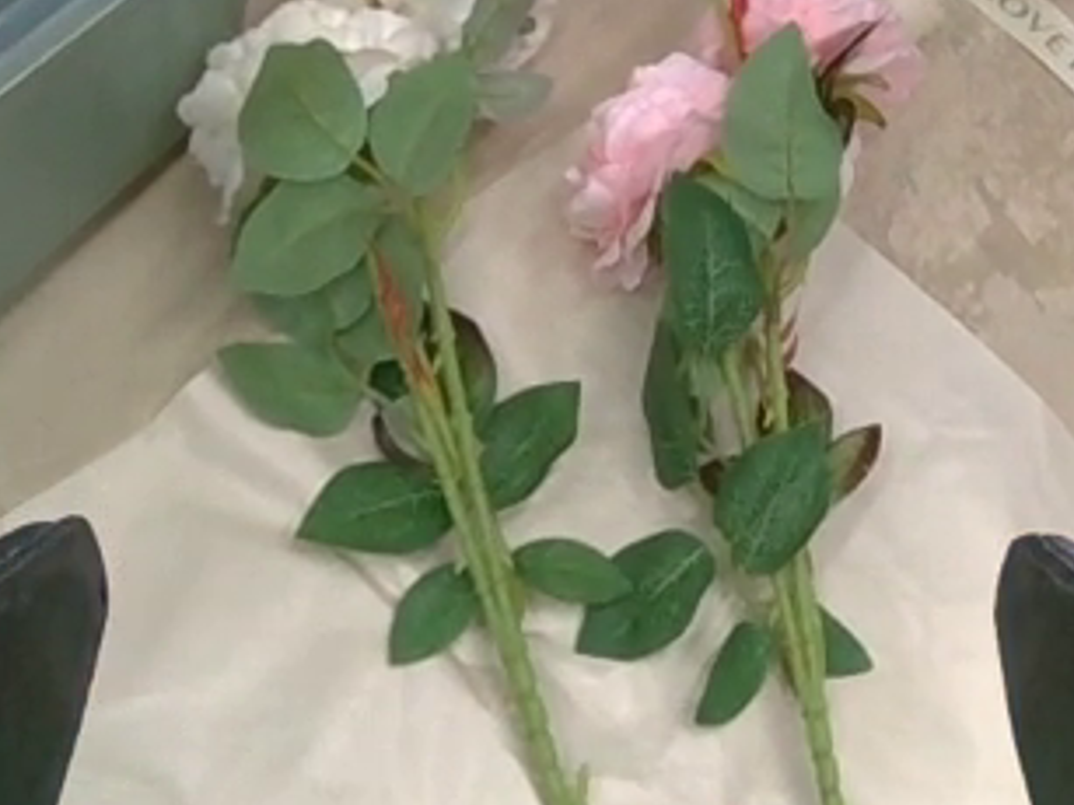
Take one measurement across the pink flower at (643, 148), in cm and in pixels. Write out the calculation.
True size ≈ 6.2 cm
Endpoints: (592, 244), (693, 56)
Size in the image = √((693 − 592)² + (244 − 56)²) = 213 px
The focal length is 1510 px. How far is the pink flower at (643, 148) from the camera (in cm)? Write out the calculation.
Depth = focal length × true size / size in the image = 1510 × 6.2 / 213 = 44.0 cm
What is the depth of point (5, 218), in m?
0.372
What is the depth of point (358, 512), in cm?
39.7
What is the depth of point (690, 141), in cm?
42.7
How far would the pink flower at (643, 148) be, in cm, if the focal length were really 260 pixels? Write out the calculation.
Depth = focal length × true size / size in the image = 260 × 6.2 / 213 = 7.6 cm
